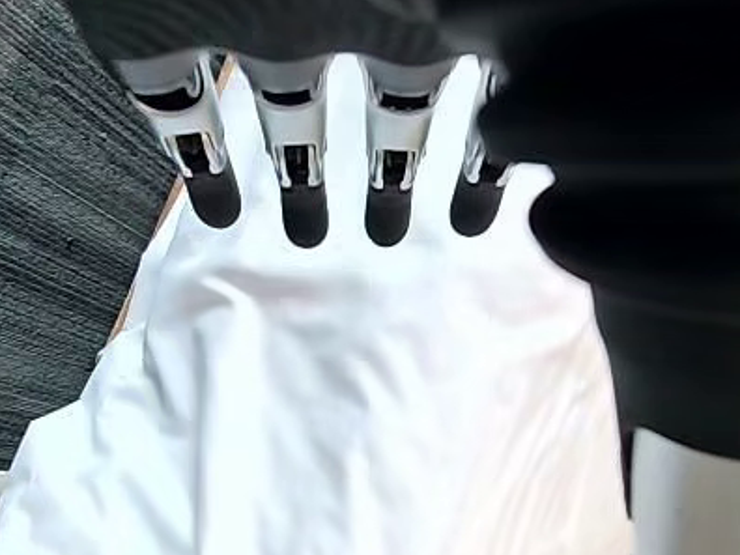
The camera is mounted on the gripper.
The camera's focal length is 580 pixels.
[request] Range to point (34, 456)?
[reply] Measured from the camera, point (34, 456) is 36.2 cm away.
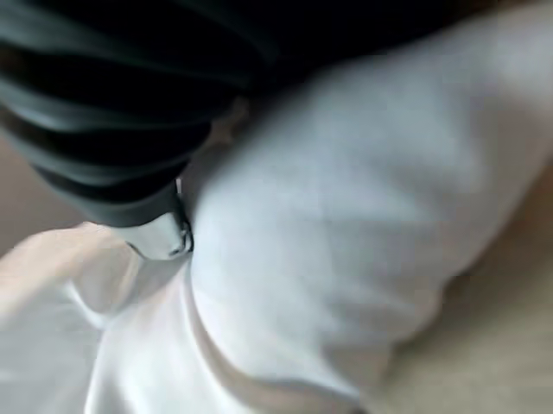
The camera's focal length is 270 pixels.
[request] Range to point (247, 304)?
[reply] Measured from the camera, point (247, 304) is 9.2 cm away.
